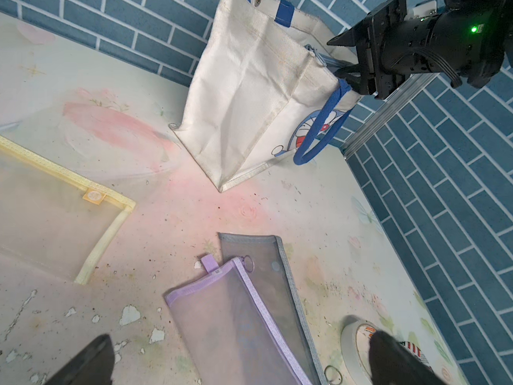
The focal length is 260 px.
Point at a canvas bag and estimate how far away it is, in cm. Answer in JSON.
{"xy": [263, 84], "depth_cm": 36.6}
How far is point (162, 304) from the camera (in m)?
0.298
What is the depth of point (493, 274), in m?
0.562
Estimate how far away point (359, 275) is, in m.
0.523
